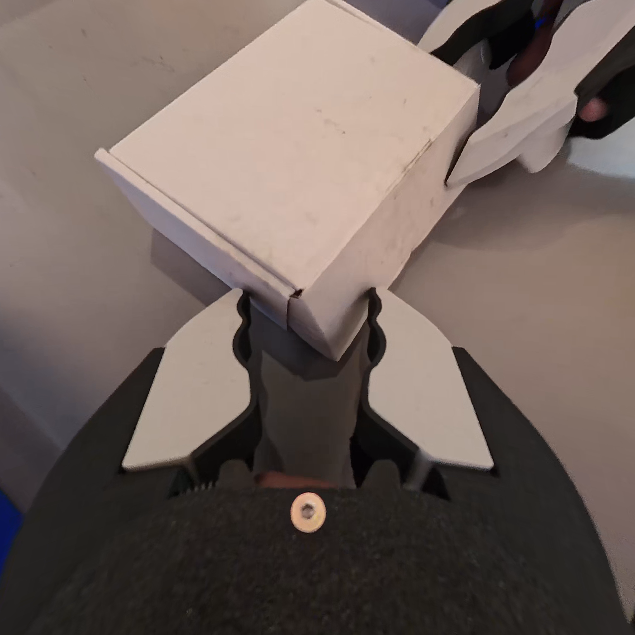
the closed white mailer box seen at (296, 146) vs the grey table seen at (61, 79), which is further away The grey table
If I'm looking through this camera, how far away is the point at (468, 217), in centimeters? Around 18.9 centimeters
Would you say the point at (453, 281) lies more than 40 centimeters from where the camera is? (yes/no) No
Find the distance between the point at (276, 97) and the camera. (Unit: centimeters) Around 13.1 centimeters
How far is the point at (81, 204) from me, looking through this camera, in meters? Around 0.168 meters
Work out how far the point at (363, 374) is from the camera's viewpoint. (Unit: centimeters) Around 15.1 centimeters
